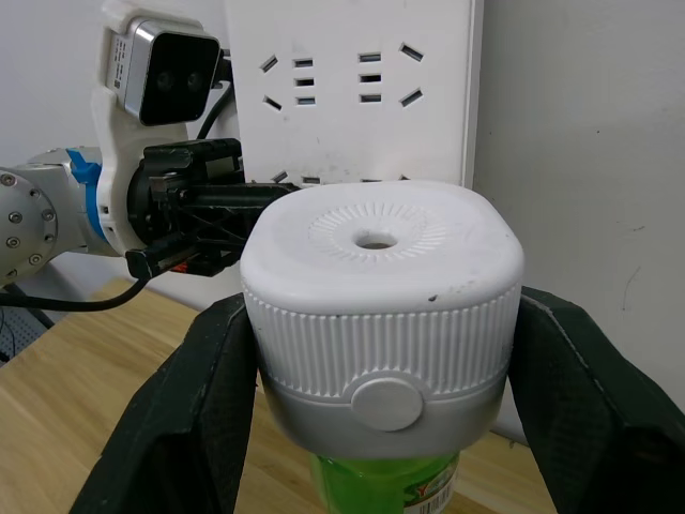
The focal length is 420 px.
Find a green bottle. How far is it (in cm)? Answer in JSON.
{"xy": [410, 486], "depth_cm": 9.8}
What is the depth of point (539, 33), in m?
0.156
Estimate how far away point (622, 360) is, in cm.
6.5
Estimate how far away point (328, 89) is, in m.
0.145
